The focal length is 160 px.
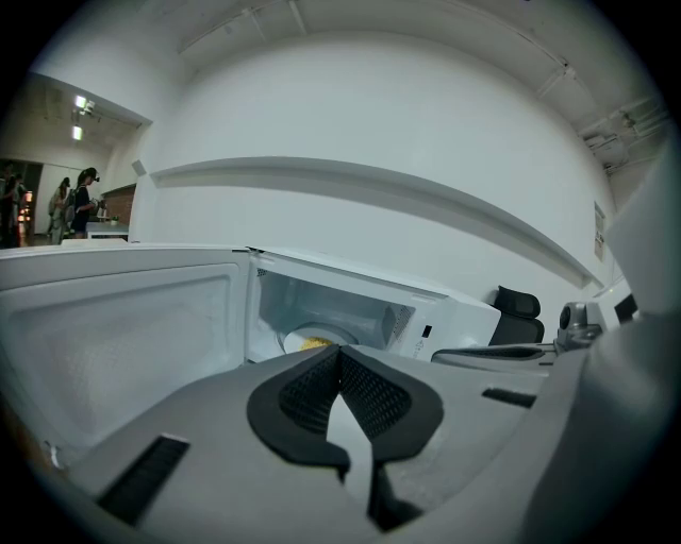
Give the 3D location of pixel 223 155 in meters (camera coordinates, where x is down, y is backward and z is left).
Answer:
(-0.808, -0.841, 0.815)

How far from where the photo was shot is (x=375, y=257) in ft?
3.097

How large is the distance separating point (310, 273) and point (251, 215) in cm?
103.9

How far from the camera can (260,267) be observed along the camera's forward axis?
0.864ft

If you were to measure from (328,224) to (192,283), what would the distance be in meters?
0.864

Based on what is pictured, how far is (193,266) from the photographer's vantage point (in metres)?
0.152

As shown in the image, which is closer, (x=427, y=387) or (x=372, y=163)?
(x=427, y=387)

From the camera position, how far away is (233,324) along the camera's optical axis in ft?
0.794

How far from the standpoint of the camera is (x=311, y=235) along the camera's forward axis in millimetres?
983

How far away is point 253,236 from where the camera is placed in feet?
3.400

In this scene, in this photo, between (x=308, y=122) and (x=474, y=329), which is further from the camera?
(x=308, y=122)

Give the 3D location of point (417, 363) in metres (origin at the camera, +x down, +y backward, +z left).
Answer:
(0.054, -0.079, -0.044)

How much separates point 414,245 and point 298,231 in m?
0.721

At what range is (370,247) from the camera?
94.2 centimetres

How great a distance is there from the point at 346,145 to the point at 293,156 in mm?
305

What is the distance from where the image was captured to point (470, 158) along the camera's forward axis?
0.650m

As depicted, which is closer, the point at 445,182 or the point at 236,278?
the point at 236,278

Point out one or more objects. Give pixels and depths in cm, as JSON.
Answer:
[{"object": "food", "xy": [311, 342], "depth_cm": 35.2}]
